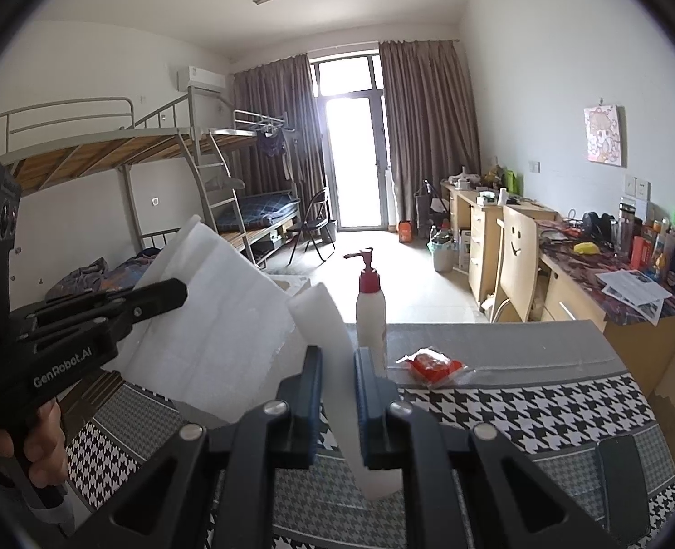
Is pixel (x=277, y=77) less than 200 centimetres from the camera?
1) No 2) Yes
1
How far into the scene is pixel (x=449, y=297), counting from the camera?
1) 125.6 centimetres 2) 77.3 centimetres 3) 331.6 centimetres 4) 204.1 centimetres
4
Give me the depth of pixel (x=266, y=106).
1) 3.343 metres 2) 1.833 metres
1
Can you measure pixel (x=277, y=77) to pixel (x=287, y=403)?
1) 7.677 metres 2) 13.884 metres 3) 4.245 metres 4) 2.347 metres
3
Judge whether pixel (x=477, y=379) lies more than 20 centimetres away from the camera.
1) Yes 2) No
1
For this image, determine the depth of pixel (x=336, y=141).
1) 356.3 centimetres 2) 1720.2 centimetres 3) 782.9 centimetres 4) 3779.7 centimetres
1
